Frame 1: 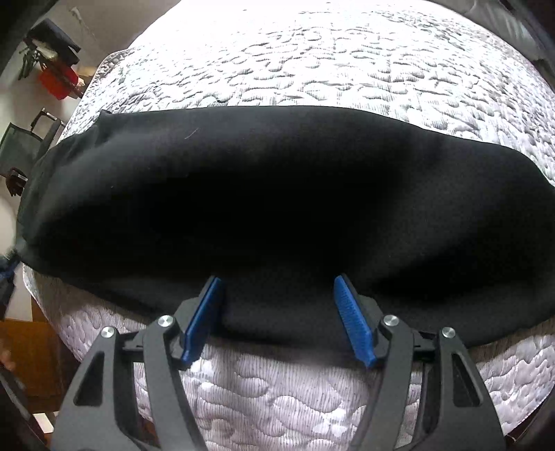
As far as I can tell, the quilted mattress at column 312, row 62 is 0.151 m from the camera.
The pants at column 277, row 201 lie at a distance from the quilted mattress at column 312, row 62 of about 0.147 m.
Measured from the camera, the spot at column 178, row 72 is 0.205 m away.
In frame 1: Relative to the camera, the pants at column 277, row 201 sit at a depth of 0.111 m.
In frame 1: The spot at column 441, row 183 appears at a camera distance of 0.092 m.
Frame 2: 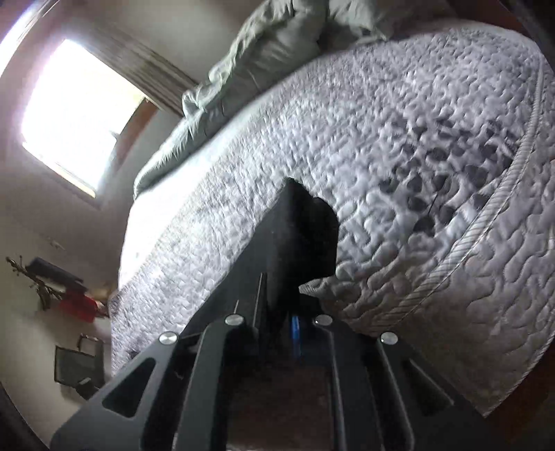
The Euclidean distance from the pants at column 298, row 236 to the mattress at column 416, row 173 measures 0.159 m.
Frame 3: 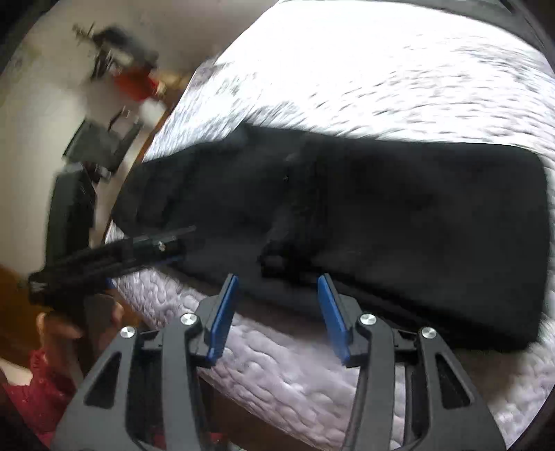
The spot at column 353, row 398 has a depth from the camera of 0.119 m.
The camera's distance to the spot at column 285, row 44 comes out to 0.436 m.
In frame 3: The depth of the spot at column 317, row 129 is 0.237 m.
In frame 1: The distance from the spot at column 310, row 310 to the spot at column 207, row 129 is 0.122 m.
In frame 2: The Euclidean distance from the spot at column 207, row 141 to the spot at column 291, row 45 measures 0.561 m.
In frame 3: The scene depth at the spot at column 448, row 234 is 0.125 m.
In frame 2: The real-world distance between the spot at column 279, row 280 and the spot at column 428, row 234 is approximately 0.147 m.
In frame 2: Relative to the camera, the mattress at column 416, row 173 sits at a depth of 0.186 m.
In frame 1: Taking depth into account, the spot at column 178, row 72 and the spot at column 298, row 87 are 0.188 m apart.
